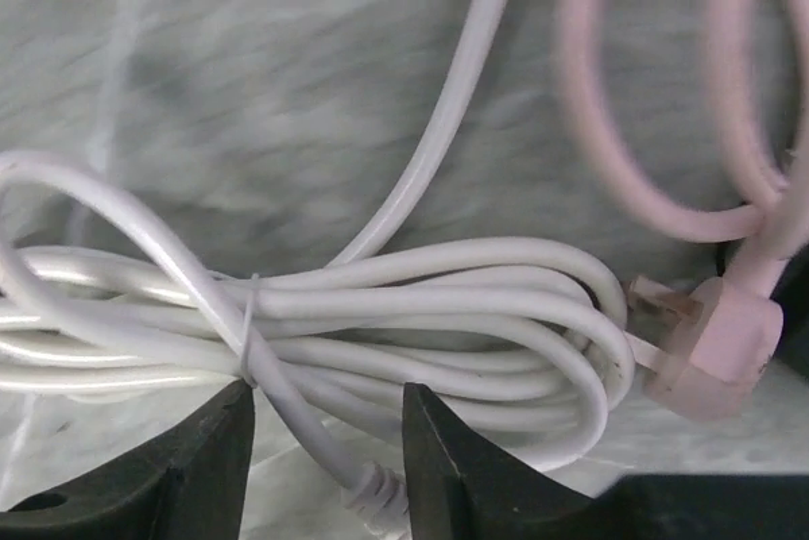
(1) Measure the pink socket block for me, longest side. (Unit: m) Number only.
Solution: 0.034
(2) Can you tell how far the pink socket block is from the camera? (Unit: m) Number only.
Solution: 0.139
